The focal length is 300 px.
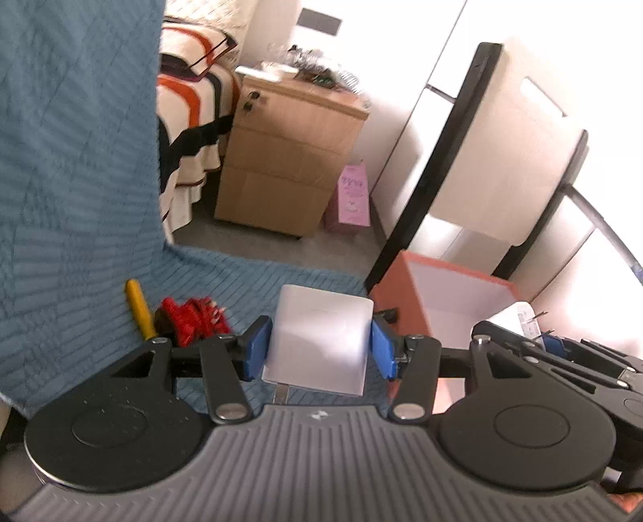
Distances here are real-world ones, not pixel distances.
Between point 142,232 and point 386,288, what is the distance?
0.429 meters

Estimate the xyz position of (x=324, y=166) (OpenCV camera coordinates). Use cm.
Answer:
(0.9, -31.3, 110.0)

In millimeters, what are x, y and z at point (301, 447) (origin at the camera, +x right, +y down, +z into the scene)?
(-4, 38, 49)

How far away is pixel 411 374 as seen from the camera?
0.076 m

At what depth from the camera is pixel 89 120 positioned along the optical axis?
7.70 inches

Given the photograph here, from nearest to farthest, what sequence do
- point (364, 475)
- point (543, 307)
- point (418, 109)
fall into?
point (364, 475) → point (543, 307) → point (418, 109)

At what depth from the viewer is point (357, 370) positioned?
0.123m

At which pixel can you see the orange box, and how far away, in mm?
(402, 289), 491 mm

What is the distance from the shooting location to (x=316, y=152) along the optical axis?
106.0cm

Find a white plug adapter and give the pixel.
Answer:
(319,341)

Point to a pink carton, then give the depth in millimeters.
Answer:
(353, 196), 1468 millimeters

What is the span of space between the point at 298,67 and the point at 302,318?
3.827ft

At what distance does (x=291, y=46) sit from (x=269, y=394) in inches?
52.69

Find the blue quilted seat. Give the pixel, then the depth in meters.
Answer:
(80, 241), 0.230 meters

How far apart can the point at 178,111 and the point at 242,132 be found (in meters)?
0.398

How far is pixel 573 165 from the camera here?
481 millimetres

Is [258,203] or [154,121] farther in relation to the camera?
[258,203]

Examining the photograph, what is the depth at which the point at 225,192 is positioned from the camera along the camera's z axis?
1.144 metres

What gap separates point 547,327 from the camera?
0.527 m

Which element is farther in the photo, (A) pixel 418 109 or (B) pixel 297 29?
(A) pixel 418 109

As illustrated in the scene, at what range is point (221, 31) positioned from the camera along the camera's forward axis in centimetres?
90.9

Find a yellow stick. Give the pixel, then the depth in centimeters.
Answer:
[138,307], 37.0 centimeters
